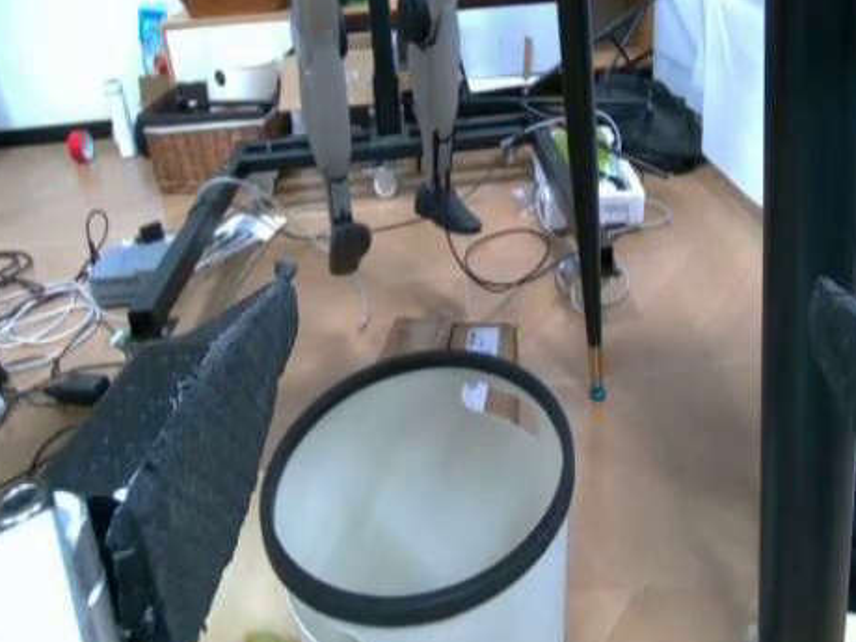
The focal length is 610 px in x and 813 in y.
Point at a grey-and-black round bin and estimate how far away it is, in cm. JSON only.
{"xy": [421, 527], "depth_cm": 57.9}
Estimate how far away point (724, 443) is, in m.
1.085
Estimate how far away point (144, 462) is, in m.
0.073
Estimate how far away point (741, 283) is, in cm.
147.4
